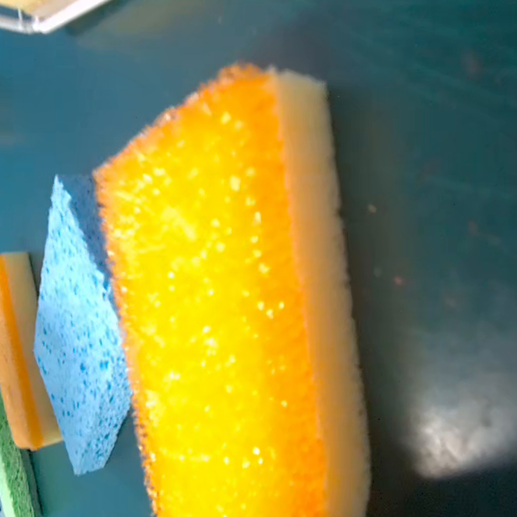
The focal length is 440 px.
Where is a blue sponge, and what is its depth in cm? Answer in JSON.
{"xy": [78, 351], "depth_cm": 19.0}
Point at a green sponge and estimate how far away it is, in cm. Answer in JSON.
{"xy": [12, 466], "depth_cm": 38.2}
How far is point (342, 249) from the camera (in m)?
0.09
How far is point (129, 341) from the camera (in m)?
0.12
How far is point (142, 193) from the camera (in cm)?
10.3
